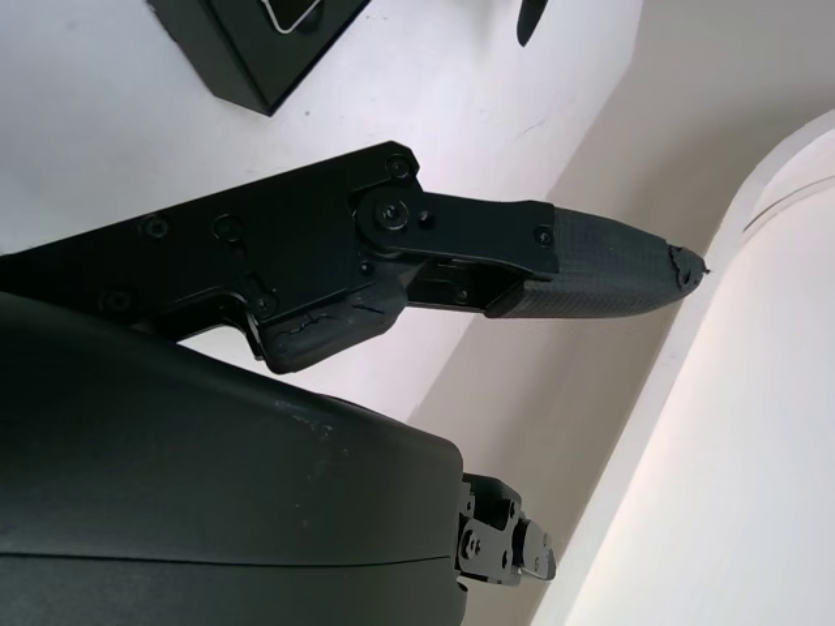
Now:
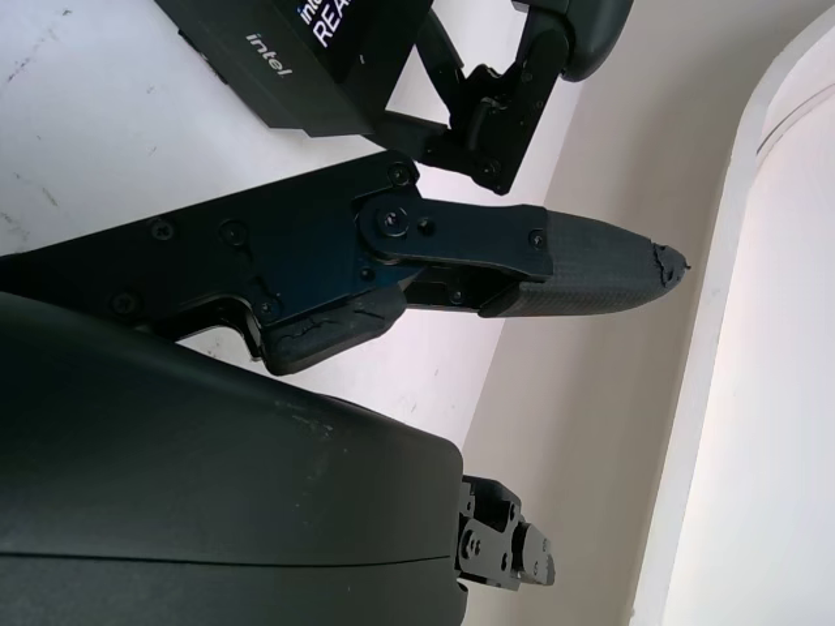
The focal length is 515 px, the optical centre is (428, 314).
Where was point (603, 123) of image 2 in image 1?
[606, 163]
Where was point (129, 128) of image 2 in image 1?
[39, 63]
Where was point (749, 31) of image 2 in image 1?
[766, 107]
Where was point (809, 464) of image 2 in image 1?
[725, 543]
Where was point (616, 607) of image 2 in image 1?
out of view
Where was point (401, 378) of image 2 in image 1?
[333, 378]
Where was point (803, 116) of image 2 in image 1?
[798, 202]
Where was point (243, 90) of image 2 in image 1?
[190, 51]
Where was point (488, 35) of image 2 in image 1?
[499, 51]
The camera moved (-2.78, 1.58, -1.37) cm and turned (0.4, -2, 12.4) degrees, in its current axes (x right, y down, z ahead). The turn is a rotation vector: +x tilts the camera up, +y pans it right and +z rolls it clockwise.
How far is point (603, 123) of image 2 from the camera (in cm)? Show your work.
Same point in image 1: (606, 163)
Lens distortion: small
With the camera's turn undone = (606, 163) rotated by (-0.4, 2, -12.4) degrees = (589, 128)
Parallax in x = 589 − 603 = -14 px
Pixels from centre = 589 − 428 = 161 px
Depth = (focal length × move right − pixels from centre × move ahead) / parallax = (515 × (-2.78) − 161 × (-1.37)) / (-14) = (-1431.7 − (-220.57)) / (-14) = -1211.13 / (-14) = 86.5 cm
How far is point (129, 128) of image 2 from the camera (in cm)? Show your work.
Same point in image 1: (39, 63)
Lens distortion: small
With the camera's turn undone = (39, 63) rotated by (-0.4, 2, -12.4) degrees = (25, 159)
Parallax in x = 25 − 129 = -104 px
Pixels from centre = 25 − 428 = -403 px
Depth = (focal length × move right − pixels from centre × move ahead) / parallax = (515 × (-2.78) − (-403) × (-1.37)) / (-104) = (-1431.7 − 552.11) / (-104) = -1983.81 / (-104) = 19.1 cm
